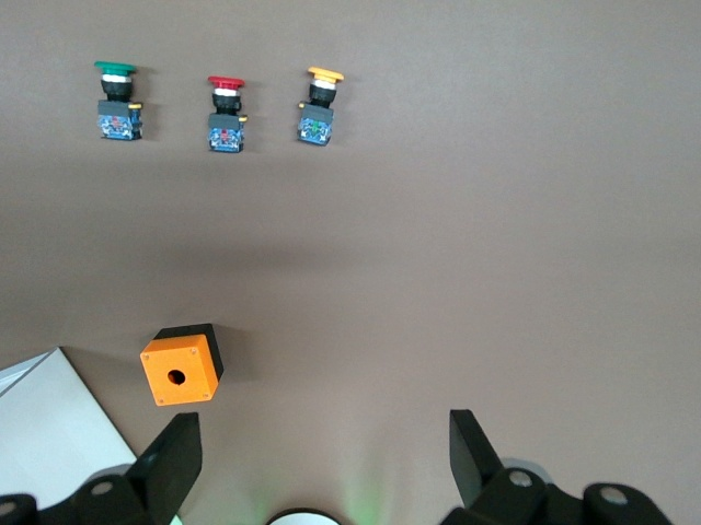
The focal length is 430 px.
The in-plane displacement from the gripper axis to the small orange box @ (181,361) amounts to 19.5cm left and 9.9cm down.
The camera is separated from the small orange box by 51.3cm.
